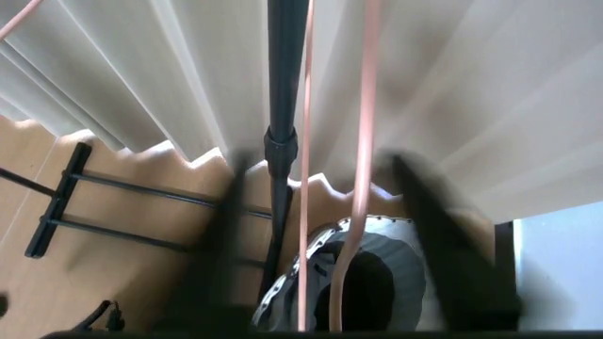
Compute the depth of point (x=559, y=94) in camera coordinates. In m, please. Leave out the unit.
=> 0.485
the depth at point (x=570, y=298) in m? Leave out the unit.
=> 0.815
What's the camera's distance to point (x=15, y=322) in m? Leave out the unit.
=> 0.919
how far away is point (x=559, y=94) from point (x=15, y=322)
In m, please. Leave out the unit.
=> 1.462
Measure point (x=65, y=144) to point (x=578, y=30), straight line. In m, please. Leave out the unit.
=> 1.409
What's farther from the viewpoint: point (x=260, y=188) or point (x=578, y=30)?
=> point (x=260, y=188)
